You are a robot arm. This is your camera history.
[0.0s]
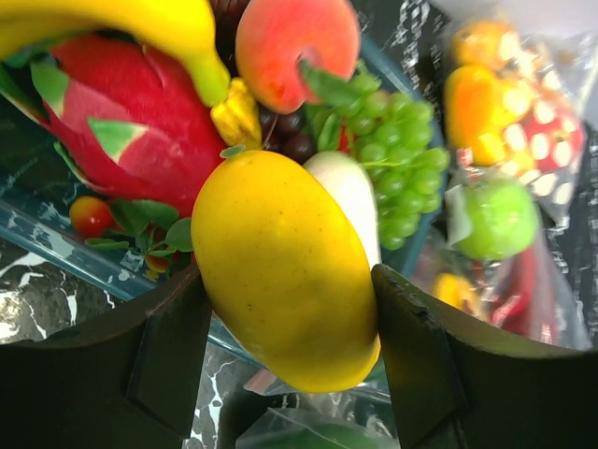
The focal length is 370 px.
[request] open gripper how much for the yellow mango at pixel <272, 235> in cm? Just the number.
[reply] 5.2
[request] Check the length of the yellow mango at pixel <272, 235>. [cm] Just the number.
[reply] 8.8
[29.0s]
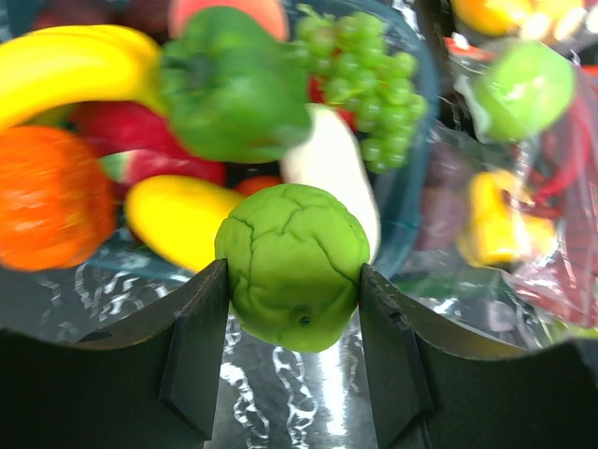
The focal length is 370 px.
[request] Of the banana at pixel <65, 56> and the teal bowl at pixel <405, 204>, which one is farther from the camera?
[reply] teal bowl
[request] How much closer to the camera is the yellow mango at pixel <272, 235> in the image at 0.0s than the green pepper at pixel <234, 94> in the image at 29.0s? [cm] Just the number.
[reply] 7.5
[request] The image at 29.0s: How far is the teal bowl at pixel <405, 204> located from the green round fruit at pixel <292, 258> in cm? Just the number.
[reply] 17.5
